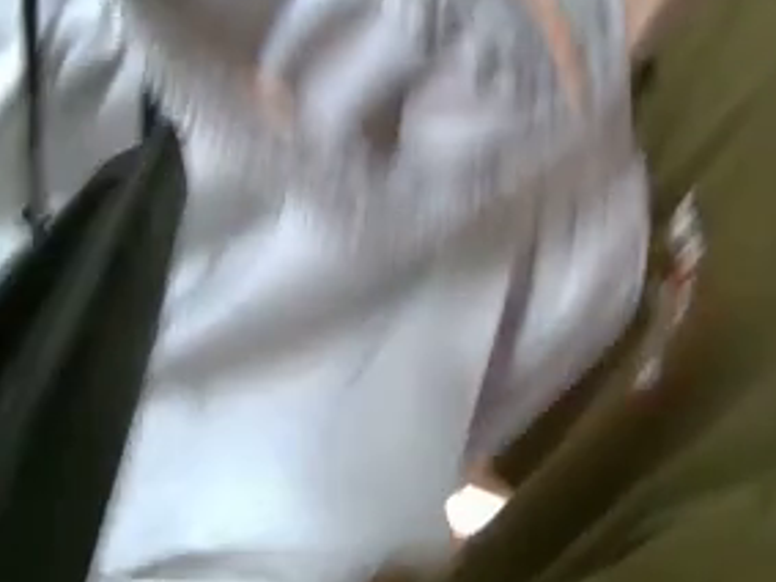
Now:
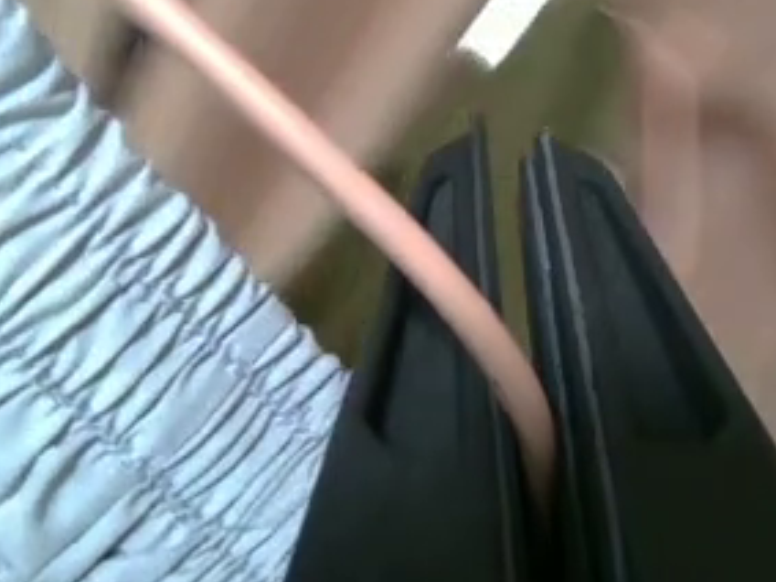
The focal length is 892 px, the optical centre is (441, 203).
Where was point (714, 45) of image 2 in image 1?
out of view
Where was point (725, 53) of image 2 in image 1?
out of view
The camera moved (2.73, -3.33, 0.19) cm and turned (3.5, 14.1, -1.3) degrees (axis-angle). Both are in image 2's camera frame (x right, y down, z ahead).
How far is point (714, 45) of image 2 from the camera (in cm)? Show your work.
Match in image 1: out of view, so can't triangulate
Depth by eye ≈ 53.9 cm
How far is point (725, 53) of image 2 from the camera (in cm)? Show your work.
Match in image 1: out of view, so can't triangulate
Depth by eye ≈ 53.7 cm
